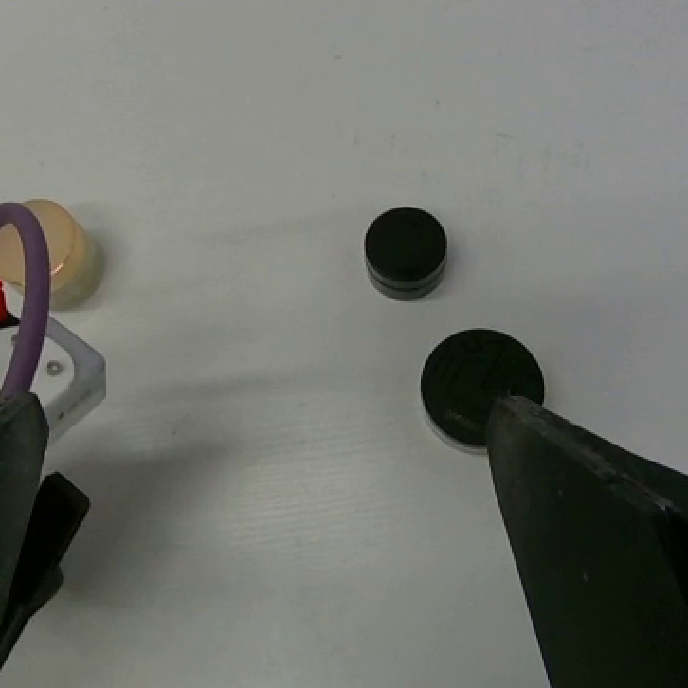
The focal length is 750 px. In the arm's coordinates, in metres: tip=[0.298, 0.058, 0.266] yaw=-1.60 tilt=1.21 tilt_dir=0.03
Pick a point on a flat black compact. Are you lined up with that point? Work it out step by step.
Flat black compact: at (482, 385)
Spot straight below the gripper: (352, 513)
Gap right in the image ≈ 0.070 m
Gap up in the image ≈ 0.059 m
Image right, in the arm's axes = (cos(yaw), sin(yaw)) = (cos(-1.60), sin(-1.60)) = (-0.029, -1.000)
Image up, in the arm's axes = (-sin(yaw), cos(yaw)) = (1.000, -0.029)
Move = gap right * image right + gap up * image up = 0.070 * (-0.029, -1.000) + 0.059 * (1.000, -0.029) = (0.057, -0.072) m
New position = tip + move = (0.298, 0.058) + (0.057, -0.072) = (0.355, -0.014) m
Length of the move = sqrt(0.057^2 + (-0.072)^2) = 0.092 m
Lined up (within 0.02 m)? 0.092 >= 0.02, so no
